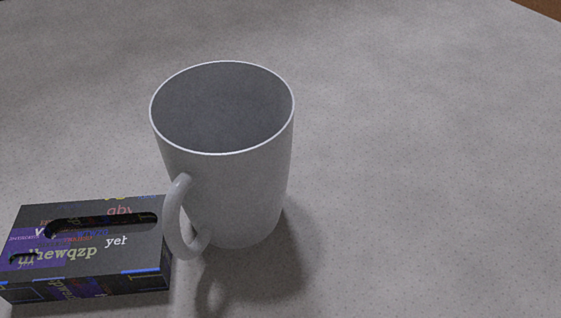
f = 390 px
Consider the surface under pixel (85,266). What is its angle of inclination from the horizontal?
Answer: Roughly 0 degrees.
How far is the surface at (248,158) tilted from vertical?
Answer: Roughly 0 degrees.
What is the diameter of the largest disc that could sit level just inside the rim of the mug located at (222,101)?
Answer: Roughly 3in.
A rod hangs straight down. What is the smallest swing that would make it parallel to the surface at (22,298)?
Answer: Roughly 0 degrees.
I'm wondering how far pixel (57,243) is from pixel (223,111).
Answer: Roughly 6in.
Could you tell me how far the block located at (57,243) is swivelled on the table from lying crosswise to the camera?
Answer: Roughly 6 degrees.
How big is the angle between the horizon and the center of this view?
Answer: Roughly 48 degrees.
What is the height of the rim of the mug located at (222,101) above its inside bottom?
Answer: Roughly 5in.
